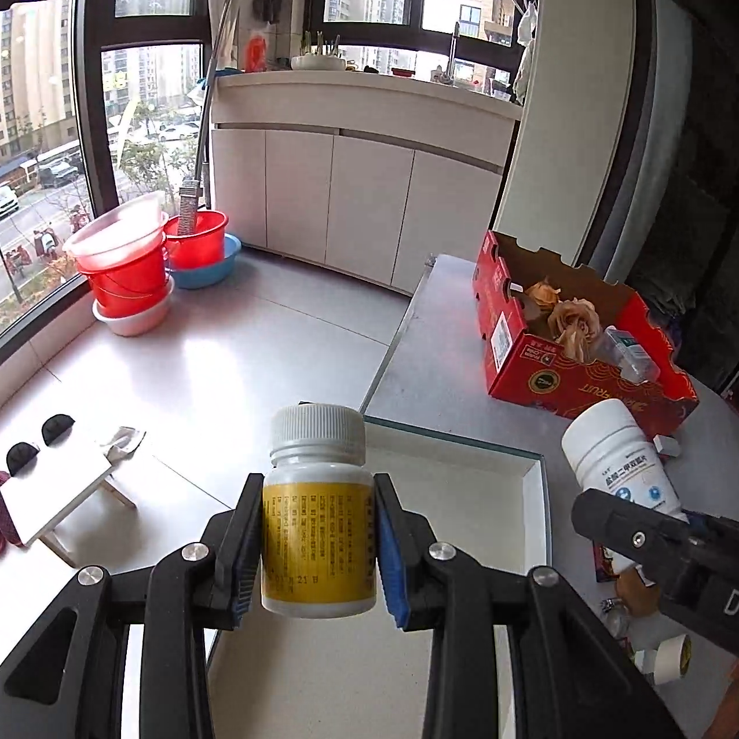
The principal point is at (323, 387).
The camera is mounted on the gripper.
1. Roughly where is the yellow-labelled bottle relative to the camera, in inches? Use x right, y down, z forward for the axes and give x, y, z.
[0.0, 1.4, 3.6]
